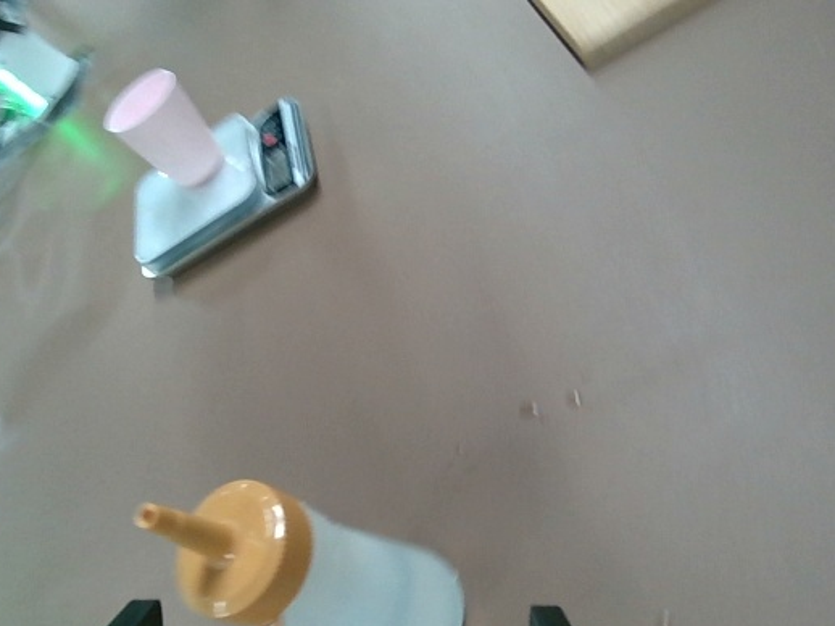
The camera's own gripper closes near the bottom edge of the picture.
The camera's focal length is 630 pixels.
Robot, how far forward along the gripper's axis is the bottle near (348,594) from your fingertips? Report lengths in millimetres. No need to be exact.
Around 90 mm
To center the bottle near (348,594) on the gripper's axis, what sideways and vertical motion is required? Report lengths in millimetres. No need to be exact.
6 mm left and 35 mm down
